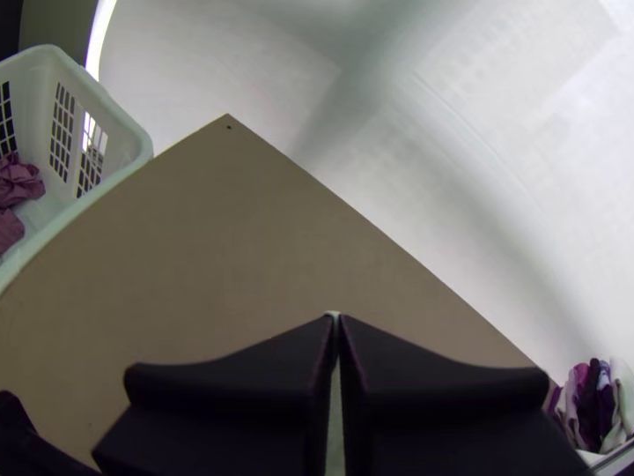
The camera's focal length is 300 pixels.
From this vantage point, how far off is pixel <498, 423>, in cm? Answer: 3.6 centimetres.
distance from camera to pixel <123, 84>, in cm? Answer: 49.3 centimetres.
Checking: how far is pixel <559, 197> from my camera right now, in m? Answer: 0.378 metres.
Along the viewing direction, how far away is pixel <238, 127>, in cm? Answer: 41.7 centimetres.
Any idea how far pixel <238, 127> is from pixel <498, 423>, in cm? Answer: 45.1 centimetres.
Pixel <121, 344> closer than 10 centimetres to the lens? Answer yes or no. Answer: No.
